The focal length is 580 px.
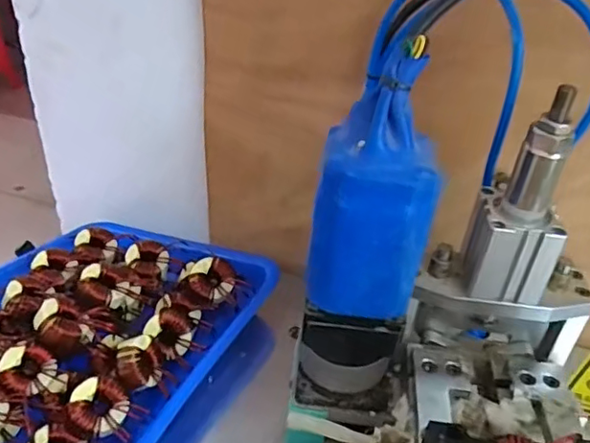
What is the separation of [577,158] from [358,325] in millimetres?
223

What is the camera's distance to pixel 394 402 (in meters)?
0.385

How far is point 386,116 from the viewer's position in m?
0.285

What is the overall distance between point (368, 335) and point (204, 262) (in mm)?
209

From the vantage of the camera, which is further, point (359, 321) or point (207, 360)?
point (207, 360)

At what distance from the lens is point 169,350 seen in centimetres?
46.2

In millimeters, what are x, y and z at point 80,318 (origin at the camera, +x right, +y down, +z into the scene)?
(-164, 74, 444)

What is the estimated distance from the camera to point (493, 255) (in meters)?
0.336

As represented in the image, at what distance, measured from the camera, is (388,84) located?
28.5cm

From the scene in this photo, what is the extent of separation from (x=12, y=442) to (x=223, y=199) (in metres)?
0.268

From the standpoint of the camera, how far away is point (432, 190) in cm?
29.2

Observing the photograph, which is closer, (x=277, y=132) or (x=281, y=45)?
(x=281, y=45)

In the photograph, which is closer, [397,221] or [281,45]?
[397,221]

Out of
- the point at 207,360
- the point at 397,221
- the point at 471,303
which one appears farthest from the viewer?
the point at 207,360

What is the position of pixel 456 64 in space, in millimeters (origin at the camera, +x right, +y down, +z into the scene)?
(126, -123, 455)

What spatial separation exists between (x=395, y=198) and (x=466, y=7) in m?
0.226

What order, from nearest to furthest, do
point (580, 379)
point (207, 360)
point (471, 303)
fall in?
point (471, 303), point (207, 360), point (580, 379)

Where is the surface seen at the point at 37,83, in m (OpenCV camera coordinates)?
(-0.257, -0.137, 0.581)

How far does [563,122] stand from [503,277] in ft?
0.318

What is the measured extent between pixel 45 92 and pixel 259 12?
0.886ft

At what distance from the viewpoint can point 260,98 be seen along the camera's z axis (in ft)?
1.628

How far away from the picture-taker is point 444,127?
475 mm

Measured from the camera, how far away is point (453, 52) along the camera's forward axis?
45.0 centimetres
